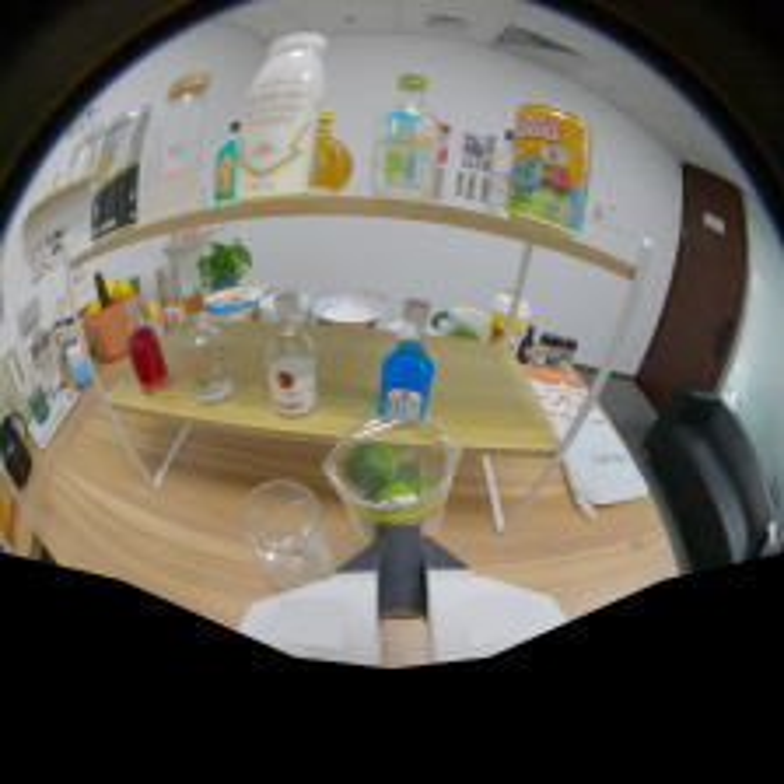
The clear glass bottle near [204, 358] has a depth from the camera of twenty-two centimetres.
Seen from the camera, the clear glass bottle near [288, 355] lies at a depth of twenty-one centimetres.
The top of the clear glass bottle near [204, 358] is twenty-five centimetres above the table.
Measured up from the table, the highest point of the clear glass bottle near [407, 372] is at twenty-five centimetres.
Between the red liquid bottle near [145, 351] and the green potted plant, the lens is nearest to the red liquid bottle.
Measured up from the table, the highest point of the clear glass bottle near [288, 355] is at twenty-five centimetres.
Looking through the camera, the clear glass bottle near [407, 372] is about twenty-two centimetres away.
